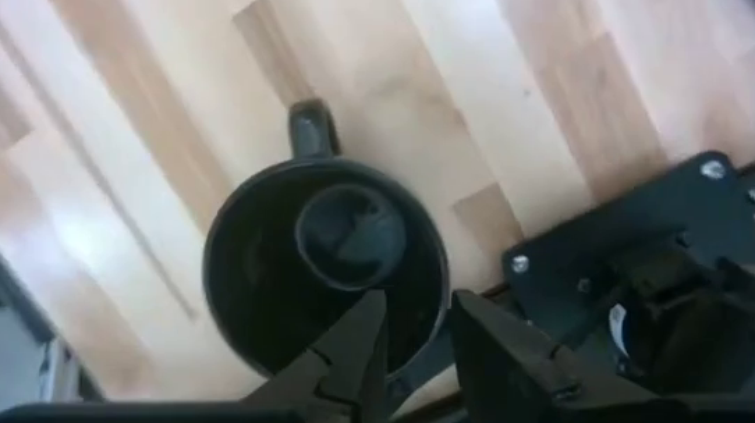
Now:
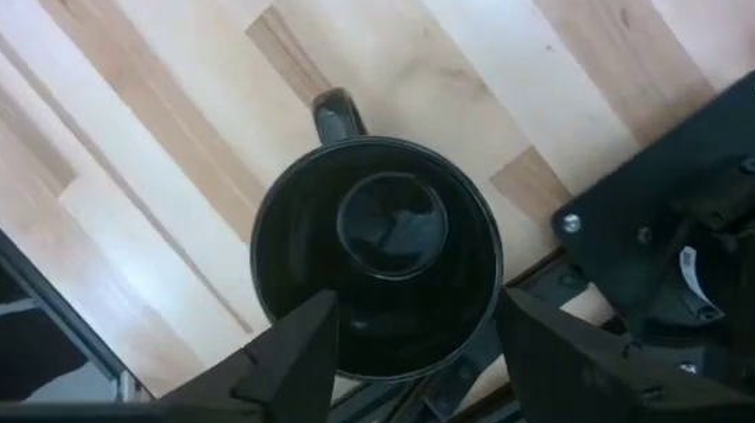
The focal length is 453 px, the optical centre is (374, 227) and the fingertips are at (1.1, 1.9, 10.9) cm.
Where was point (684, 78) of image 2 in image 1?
[644, 146]
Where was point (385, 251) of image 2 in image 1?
[340, 261]
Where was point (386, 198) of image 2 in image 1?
[348, 209]
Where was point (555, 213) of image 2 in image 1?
[507, 251]
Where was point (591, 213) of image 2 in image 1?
[539, 257]
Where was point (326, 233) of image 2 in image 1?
[284, 238]
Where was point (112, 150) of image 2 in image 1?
[72, 111]
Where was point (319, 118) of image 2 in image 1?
[295, 125]
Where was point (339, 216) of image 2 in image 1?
[298, 223]
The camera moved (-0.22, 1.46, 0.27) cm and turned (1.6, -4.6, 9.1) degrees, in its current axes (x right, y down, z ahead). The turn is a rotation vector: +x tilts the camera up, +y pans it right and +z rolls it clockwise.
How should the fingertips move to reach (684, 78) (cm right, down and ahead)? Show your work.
Same point in image 1: (644, 146)
Lens distortion: small
Without the rotation = (644, 146) rotated by (-1.6, 4.6, -9.1) degrees = (677, 109)
Disparity in y = 109 − 78 = 31 px
Pixels from centre = 109 − 227 = -118 px
Depth = (focal length × move down − pixels from centre × move ahead) / disparity = (453 × 1.46 − (-118) × 0.27) / 31 = (661.38 − (-31.86)) / 31 = 693.24 / 31 = 22.4 cm
Right of the camera ≈ 15.6 cm
Down from the camera ≈ -7.5 cm
From the fingertips = (right, down, depth) − fingertips = (15.6, -7.5, 22.4) − (1.1, 1.9, 10.9) = (14.5, -9.4, 11.5) cm
Between the fingers? no
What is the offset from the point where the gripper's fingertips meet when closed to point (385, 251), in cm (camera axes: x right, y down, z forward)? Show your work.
Same point in image 1: (340, 261)
Lens distortion: small
Without the rotation = (340, 261) rotated by (-1.6, 4.6, -9.1) degrees = (383, 276)
Disparity in y = 276 − 251 = 25 px
Pixels from centre = 276 − 227 = 49 px
Depth = (focal length × move down − pixels from centre × move ahead) / disparity = (453 × 1.46 − 49 × 0.27) / 25 = (661.38 − 13.23) / 25 = 648.15 / 25 = 25.9 cm
Right of the camera = (x − centre x) × depth / focal length = (385 − 374) × 25.9 / 453 = 0.6 cm
Down from the camera = (y − centre y) × depth / focal length = (251 − 227) × 25.9 / 453 = 1.4 cm
From the fingertips = (right, down, depth) − fingertips = (0.6, 1.4, 25.9) − (1.1, 1.9, 10.9) = (-0.5, -0.5, 15.0) cm
Between the fingers? no
